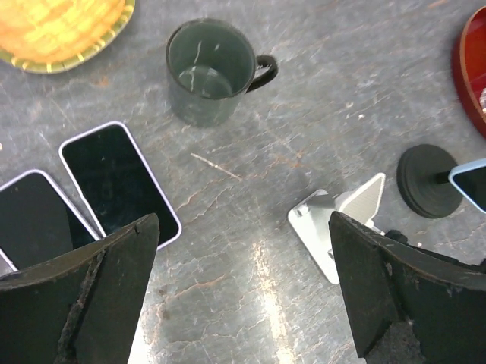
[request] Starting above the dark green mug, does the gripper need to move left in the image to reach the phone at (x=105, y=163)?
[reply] Yes.
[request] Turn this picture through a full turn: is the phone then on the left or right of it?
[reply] Left.
